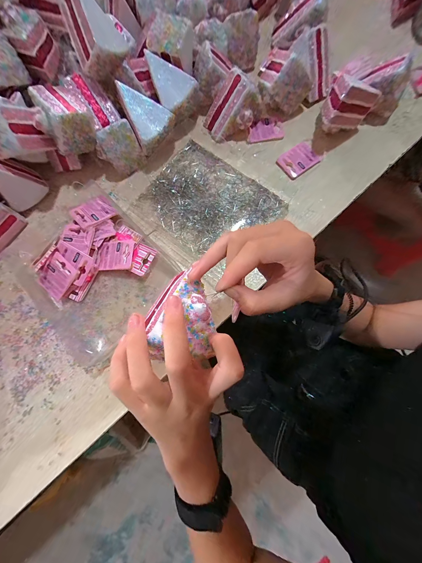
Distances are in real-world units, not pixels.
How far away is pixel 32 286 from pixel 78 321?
0.094m

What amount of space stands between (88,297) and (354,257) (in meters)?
1.024

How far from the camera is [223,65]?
0.341 meters

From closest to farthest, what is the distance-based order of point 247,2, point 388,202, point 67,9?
point 67,9
point 247,2
point 388,202

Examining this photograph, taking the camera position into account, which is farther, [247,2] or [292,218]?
[247,2]

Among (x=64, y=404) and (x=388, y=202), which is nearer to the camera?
(x=64, y=404)

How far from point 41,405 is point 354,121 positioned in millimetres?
612

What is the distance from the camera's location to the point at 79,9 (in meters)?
0.273

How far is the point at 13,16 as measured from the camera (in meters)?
0.286

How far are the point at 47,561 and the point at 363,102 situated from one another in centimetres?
184.3

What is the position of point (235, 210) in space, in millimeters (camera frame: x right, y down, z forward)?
(39, -111, 340)

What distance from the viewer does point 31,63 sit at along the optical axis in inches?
12.42

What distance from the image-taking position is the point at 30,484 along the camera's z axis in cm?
27.4

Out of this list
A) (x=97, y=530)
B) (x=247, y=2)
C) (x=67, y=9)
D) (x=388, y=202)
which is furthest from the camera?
(x=97, y=530)

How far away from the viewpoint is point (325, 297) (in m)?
0.253

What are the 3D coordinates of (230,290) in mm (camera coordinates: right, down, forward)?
(16, 7, 177)

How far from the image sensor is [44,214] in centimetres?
35.9

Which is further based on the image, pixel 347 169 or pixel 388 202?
pixel 388 202

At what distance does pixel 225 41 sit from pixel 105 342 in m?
0.495

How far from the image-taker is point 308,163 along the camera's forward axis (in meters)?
0.348

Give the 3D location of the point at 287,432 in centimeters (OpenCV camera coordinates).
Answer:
(12.1, 23.9, 34.1)

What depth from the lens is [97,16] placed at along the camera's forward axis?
299mm

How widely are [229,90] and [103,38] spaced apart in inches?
7.77
